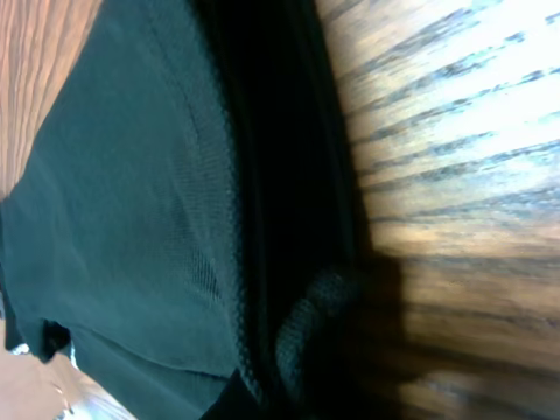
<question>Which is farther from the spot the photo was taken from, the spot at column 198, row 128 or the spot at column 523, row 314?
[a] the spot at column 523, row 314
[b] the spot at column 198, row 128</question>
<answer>[b]</answer>
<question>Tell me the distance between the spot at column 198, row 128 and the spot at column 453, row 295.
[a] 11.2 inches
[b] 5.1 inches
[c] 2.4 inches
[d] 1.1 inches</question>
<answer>[c]</answer>
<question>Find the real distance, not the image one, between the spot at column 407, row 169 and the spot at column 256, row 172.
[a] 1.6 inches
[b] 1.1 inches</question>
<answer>[b]</answer>
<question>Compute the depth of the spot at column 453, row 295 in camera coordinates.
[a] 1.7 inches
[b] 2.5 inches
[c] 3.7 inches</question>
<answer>[b]</answer>
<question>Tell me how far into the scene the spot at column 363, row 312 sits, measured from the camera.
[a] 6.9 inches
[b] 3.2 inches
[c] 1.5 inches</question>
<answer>[b]</answer>
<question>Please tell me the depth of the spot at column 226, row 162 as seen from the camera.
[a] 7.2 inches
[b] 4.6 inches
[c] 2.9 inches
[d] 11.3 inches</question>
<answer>[c]</answer>
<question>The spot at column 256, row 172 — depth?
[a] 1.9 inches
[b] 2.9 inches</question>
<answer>[b]</answer>
